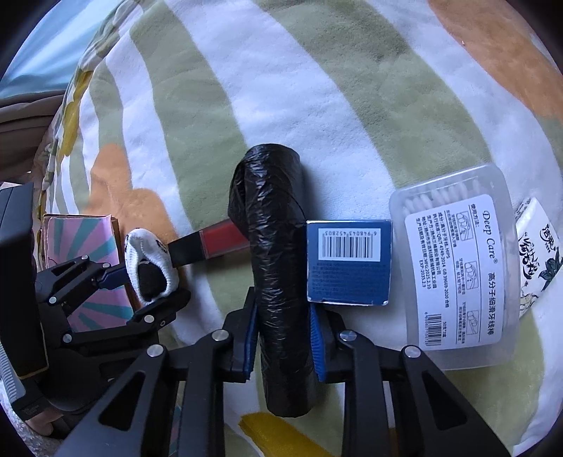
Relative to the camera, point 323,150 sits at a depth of 4.7 inches.
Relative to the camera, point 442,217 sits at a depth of 2.7 inches.
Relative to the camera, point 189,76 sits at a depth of 5.6 inches.
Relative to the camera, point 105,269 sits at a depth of 5.1 inches.
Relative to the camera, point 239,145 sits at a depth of 5.4 inches.
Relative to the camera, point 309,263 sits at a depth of 3.7 inches.
